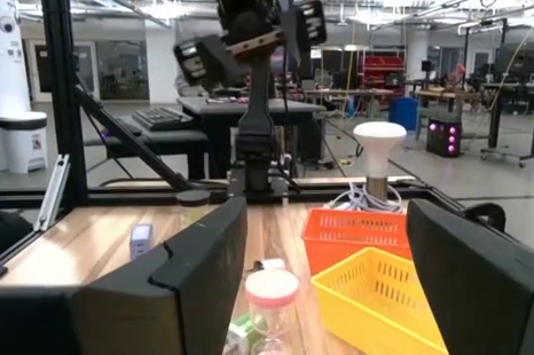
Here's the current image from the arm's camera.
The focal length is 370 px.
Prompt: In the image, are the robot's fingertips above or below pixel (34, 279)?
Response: above

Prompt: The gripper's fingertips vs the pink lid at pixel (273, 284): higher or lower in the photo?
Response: higher

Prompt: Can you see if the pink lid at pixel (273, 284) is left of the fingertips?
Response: yes

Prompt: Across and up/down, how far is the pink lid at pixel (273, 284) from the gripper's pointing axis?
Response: left by 2.7cm / down by 15.1cm

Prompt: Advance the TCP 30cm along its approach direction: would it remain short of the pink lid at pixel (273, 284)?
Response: no

